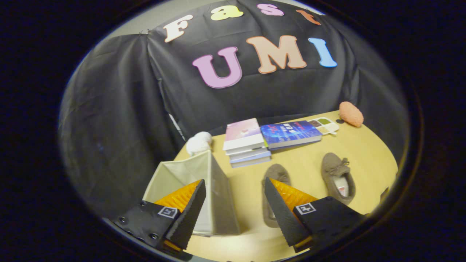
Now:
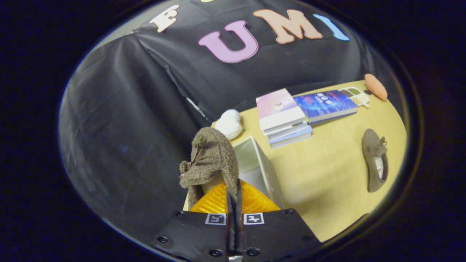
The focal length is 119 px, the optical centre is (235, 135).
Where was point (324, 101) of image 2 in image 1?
[288, 130]
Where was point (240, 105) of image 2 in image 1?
[217, 131]
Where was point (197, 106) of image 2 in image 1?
[177, 123]
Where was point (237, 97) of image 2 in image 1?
[214, 121]
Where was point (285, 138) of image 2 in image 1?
[244, 159]
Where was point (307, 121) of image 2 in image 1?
[267, 147]
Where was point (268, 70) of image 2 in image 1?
[246, 99]
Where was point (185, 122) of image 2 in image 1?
[163, 135]
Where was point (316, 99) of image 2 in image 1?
[281, 128]
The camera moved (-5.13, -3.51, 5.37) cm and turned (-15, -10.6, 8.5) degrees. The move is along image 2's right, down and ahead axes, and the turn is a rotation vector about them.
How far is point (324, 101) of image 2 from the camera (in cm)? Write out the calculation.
Match in image 1: (288, 130)
Lens distortion: too large to triangulate
Depth ~ 37.9 cm
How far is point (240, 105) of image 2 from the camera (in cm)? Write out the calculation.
Match in image 1: (217, 131)
Lens distortion: too large to triangulate
Depth ~ 86.5 cm
